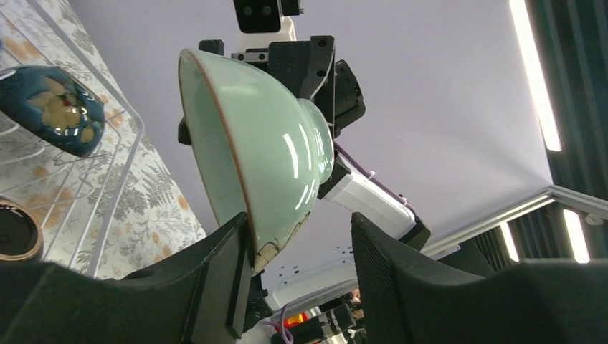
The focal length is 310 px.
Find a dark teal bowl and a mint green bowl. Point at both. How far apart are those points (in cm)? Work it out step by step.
Dark teal bowl: at (47, 102), depth ~ 32.8 cm
Mint green bowl: at (262, 143), depth ~ 12.1 cm
Difference in the image plane ~ 26.9 cm
Depth difference = 32.8 - 12.1 = 20.7 cm
Straight-line distance = sqrt(difference in the image plane**2 + depth difference**2) = sqrt(26.9**2 + 20.7**2) = 33.9 cm
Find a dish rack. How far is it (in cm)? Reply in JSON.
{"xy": [59, 184], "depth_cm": 42.3}
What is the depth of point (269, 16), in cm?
28.8
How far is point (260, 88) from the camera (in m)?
0.131
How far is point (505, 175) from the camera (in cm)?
87.0
